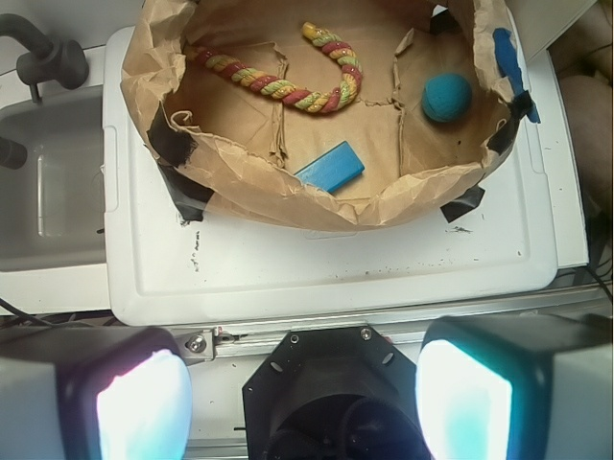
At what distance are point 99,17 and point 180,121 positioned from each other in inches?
9.09

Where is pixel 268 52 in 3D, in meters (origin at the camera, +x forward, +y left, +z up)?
(0.288, 0.022, 0.170)

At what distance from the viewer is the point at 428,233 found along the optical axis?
0.28m

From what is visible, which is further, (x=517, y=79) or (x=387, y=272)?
(x=387, y=272)

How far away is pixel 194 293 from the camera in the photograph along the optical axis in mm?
283

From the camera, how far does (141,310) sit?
28.4cm

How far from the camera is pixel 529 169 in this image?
0.28m

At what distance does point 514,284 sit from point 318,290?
17.6cm

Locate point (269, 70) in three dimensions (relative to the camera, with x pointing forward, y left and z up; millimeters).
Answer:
(289, 21, 152)

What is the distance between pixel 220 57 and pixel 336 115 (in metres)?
0.12

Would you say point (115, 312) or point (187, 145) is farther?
point (115, 312)

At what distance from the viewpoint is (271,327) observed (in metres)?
0.28

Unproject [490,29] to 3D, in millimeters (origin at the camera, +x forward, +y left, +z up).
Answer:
(181, -123, 127)

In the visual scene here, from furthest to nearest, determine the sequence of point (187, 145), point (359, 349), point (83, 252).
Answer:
point (83, 252) → point (359, 349) → point (187, 145)

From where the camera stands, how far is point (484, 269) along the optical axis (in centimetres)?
27.4

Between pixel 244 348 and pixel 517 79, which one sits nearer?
pixel 517 79

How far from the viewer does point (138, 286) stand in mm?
286

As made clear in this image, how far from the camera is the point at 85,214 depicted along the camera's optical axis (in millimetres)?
336

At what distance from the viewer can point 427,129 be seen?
279 millimetres

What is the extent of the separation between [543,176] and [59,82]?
492mm

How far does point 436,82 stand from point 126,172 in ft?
0.95

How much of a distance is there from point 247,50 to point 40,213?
0.29 metres

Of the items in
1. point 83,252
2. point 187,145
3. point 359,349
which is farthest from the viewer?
point 83,252
